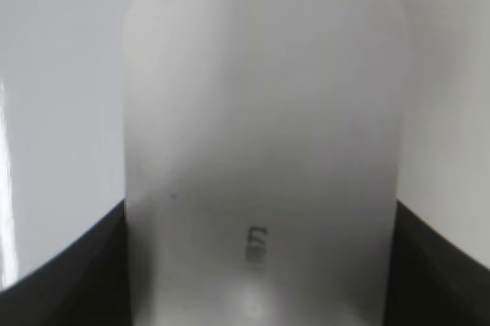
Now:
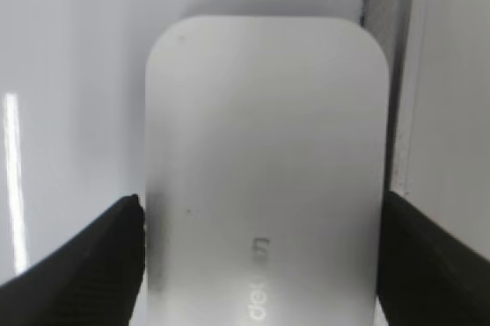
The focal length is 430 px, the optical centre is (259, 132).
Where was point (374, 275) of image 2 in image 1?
on the gripper
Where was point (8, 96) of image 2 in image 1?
out of view
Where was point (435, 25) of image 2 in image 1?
out of view
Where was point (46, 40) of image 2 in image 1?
out of view
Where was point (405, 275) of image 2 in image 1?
on the gripper
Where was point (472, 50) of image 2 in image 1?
out of view
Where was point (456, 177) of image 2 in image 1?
out of view
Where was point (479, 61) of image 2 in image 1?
out of view
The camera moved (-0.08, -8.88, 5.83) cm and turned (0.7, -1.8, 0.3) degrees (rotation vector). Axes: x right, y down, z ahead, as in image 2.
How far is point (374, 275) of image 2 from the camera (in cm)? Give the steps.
Same point in image 1: it moves with the camera, so can't triangulate
Depth ≈ 11.2 cm
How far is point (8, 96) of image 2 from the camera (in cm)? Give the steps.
Same point in image 1: out of view, so can't triangulate
Depth ≈ 14.7 cm
